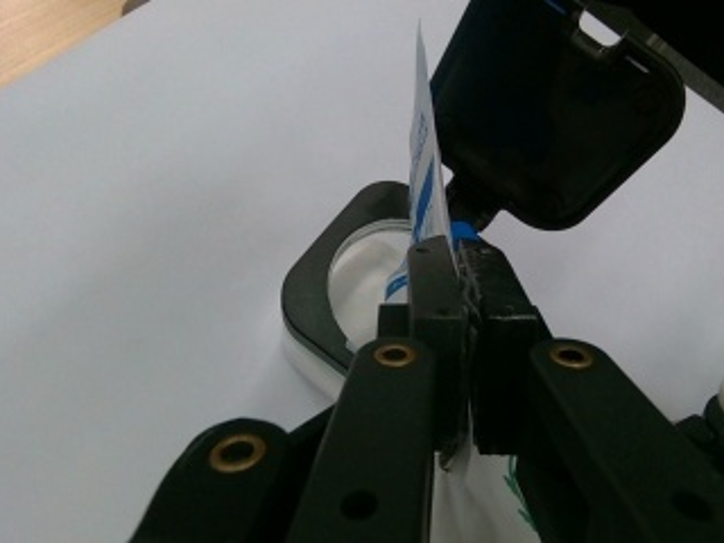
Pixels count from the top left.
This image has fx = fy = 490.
How far is point column 605, row 218 from me, looking through this camera in cm?
Answer: Point column 605, row 218 sits about 30.3 cm away.
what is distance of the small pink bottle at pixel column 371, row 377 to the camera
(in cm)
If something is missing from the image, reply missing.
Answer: missing
